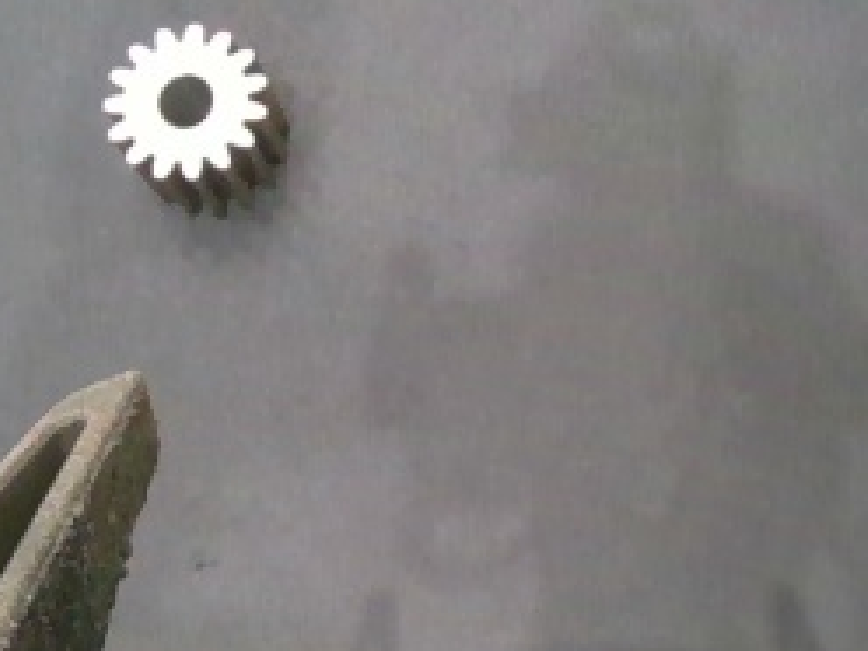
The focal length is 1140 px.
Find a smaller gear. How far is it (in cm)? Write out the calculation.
Position in the image: (201, 127)
Opposite edges: (132, 49), (265, 183)
Size in pixels = √((265 - 132)² + (183 - 49)²) = 189 px
Actual size ≈ 4.7 cm
Depth = focal length · actual size / size in pixels = 1140 · 4.7 / 189 = 28.3 cm
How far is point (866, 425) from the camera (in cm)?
29.0
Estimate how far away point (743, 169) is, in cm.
30.2
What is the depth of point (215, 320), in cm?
30.5
